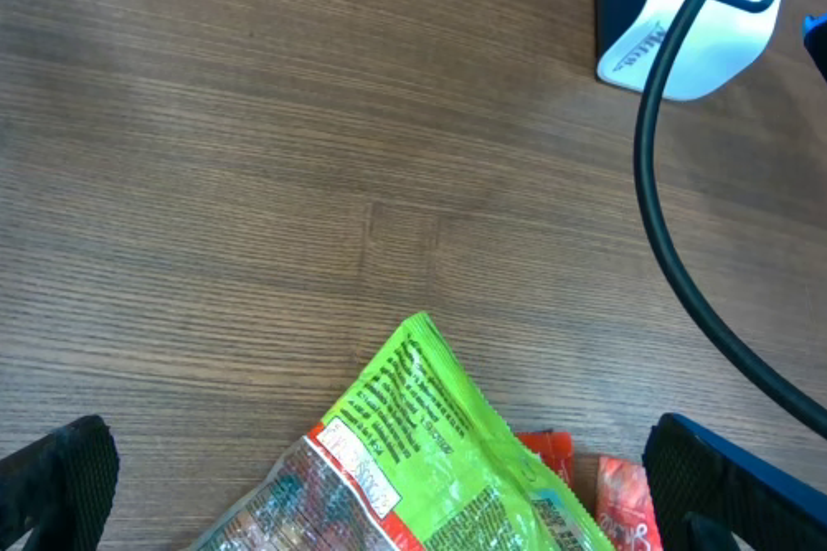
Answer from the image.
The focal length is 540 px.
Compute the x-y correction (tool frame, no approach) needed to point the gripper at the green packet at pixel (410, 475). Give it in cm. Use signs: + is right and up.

(1.1, -11.1)

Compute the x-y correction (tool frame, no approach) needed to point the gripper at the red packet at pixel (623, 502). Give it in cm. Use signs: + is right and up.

(11.6, -15.0)

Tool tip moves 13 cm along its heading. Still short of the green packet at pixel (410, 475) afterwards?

No.

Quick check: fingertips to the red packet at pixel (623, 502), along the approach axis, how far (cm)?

10.9

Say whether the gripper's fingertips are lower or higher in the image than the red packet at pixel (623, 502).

Higher.

